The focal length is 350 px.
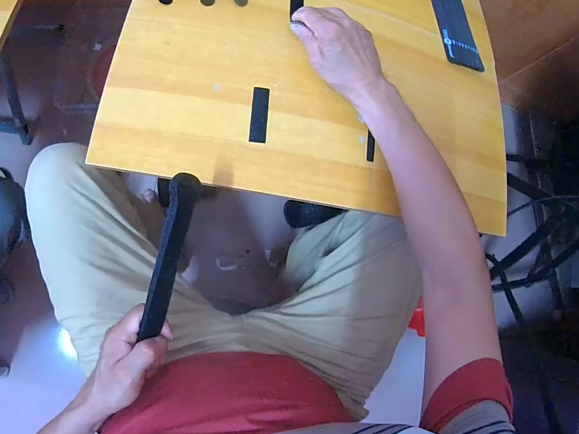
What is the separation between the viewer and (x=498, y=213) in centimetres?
48.5

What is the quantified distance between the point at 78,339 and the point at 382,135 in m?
0.44

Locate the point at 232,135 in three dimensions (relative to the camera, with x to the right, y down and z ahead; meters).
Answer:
(-0.064, -0.093, 0.388)

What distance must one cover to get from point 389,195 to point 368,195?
3.1 centimetres

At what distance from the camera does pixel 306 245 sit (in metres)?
0.73

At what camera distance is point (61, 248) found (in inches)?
14.02

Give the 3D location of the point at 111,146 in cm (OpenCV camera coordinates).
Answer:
(-19.7, -7.9, 35.1)

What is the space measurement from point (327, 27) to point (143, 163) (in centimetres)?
25.9

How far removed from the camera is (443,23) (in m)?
0.50

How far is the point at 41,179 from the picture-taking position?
35.4cm

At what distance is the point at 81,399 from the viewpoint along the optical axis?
275mm

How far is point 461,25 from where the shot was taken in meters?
0.51

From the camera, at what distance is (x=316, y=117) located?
418 millimetres

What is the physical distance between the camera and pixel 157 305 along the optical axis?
0.30m

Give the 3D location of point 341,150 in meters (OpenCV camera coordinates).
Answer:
(0.065, -0.080, 0.423)

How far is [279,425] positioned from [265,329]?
186mm
